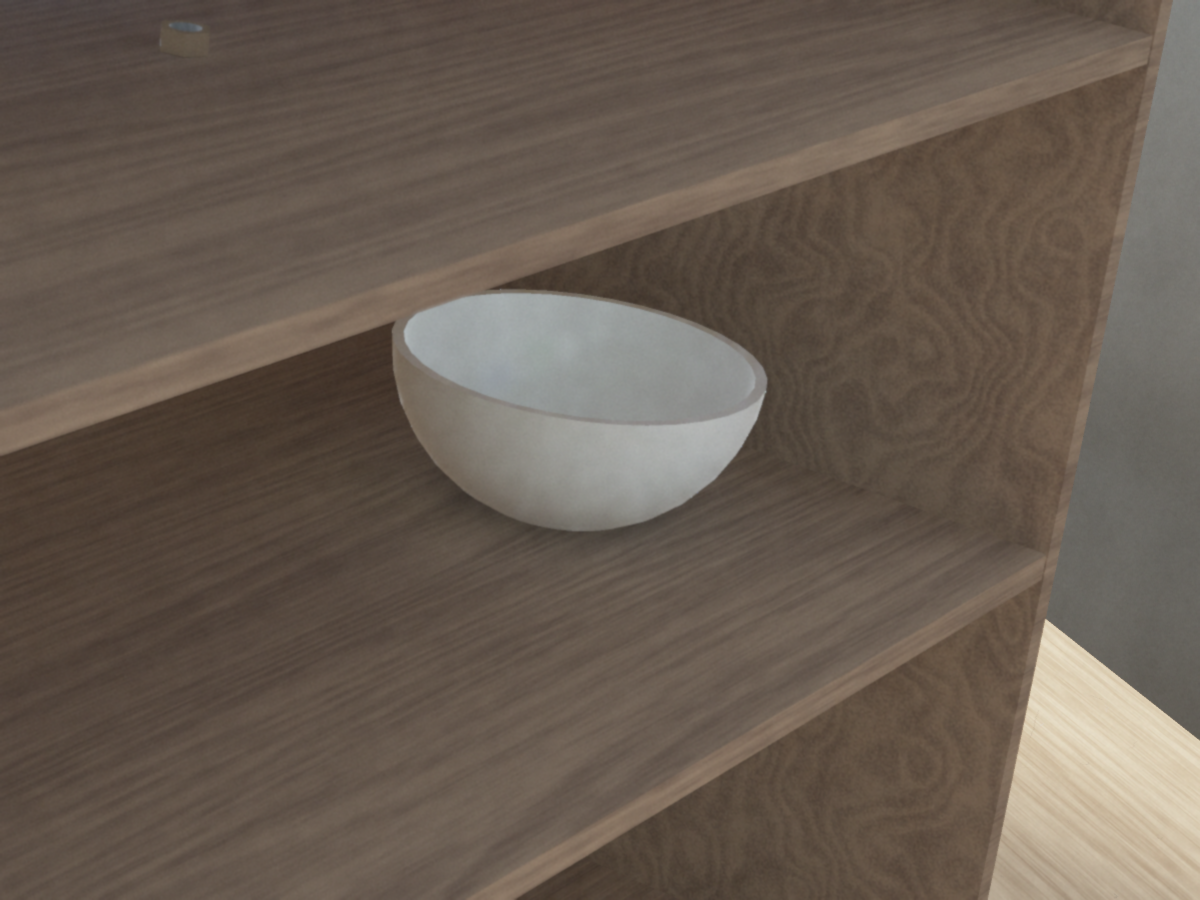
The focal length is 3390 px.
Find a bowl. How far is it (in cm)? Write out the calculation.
Position in the image: (580, 379)
Edges: (397, 384), (744, 439)
Size in pixels = √((744 - 397)² + (439 - 384)²) = 351 px
Physical size ≈ 8.6 cm
Depth = focal length × physical size / size in pixels = 3390 × 8.6 / 351 = 83.1 cm
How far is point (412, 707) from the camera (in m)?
0.738
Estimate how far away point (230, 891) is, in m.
0.651
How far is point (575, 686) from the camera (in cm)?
75.9
